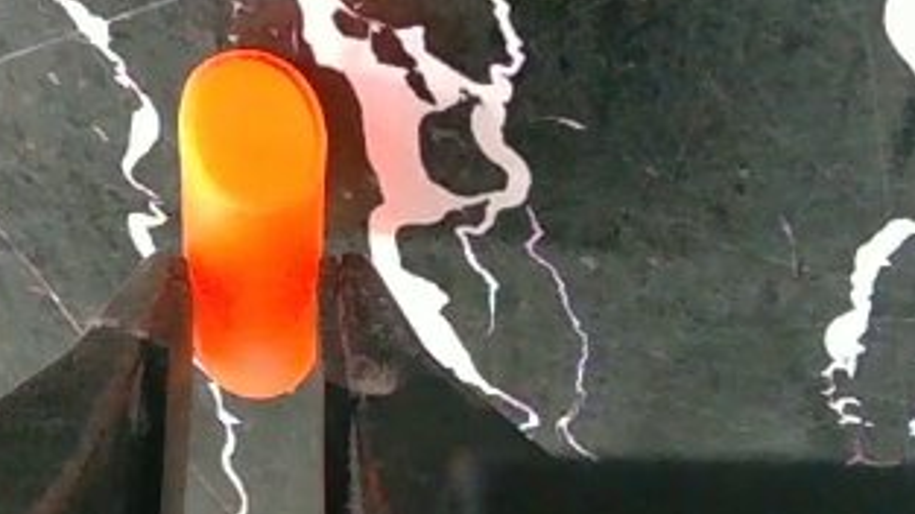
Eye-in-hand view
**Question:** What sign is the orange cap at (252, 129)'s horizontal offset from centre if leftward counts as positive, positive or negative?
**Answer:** positive

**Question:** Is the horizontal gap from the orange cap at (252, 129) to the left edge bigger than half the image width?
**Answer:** no

